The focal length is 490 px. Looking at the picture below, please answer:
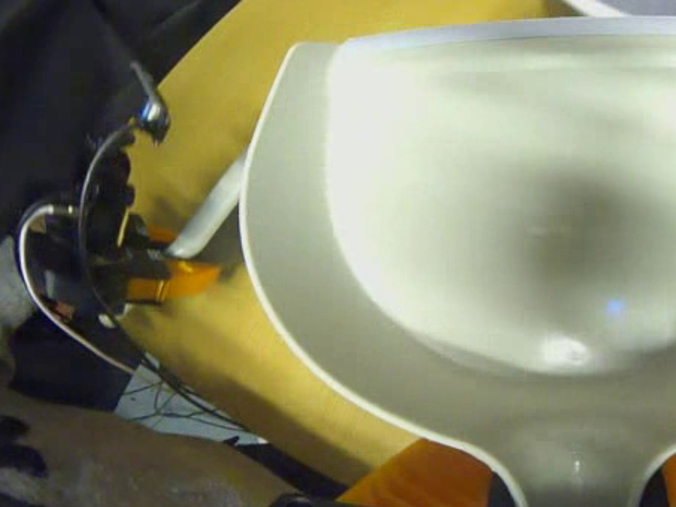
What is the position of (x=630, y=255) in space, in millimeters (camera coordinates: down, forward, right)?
(3, 128, 89)

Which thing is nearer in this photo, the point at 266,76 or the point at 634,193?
the point at 634,193

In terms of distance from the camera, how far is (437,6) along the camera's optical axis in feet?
1.896

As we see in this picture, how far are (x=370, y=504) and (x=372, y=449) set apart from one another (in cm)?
36.2

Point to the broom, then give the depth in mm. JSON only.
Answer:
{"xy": [211, 216], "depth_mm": 497}

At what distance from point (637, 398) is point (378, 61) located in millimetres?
154

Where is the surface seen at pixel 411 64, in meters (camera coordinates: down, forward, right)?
(-0.076, 0.159, 0.022)

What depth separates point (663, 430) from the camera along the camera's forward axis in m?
0.087

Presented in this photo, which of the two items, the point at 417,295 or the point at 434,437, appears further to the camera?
the point at 417,295

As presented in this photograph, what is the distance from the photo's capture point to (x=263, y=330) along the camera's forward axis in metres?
0.515

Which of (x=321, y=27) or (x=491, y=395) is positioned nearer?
(x=491, y=395)

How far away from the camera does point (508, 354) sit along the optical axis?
0.142 meters

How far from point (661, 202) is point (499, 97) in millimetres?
69

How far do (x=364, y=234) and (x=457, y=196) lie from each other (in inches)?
1.45

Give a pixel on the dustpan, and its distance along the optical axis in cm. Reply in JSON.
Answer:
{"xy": [572, 194], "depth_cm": 13.9}

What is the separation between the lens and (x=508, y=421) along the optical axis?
0.112 metres

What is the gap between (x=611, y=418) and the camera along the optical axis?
0.100 metres

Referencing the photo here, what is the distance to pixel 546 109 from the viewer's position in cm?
14.1

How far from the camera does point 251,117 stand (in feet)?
2.073
